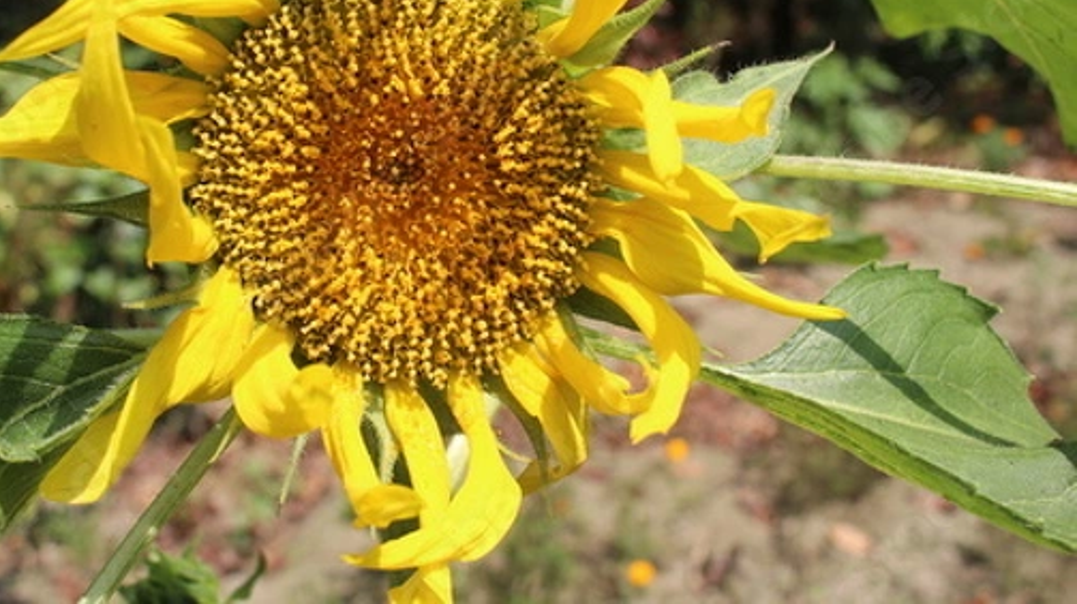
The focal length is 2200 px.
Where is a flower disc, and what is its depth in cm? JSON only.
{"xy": [397, 174], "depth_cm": 56.9}
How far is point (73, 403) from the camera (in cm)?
52.6
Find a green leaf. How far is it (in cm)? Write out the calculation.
Location: (733, 97)
Edge pixels: (692, 163), (827, 50)
Span in the image = sqrt((827 - 692)^2 + (163 - 50)^2) = 176 px
True span: about 4.5 cm
Depth = focal length * true span / span in the image = 2200 * 4.5 / 176 = 56.2 cm
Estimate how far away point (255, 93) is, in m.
0.56
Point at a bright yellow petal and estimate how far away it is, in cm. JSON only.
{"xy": [56, 123], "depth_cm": 50.7}
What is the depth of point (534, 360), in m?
0.56
